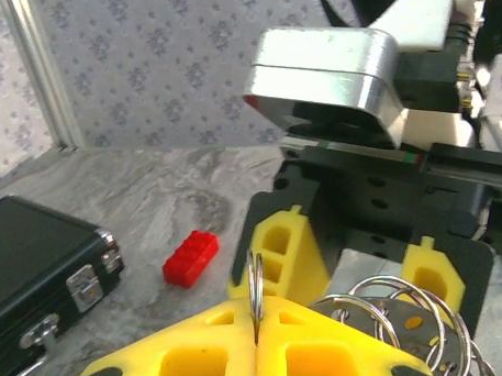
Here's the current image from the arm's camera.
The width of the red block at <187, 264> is 1.4 inches.
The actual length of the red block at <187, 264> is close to 2.6 inches.
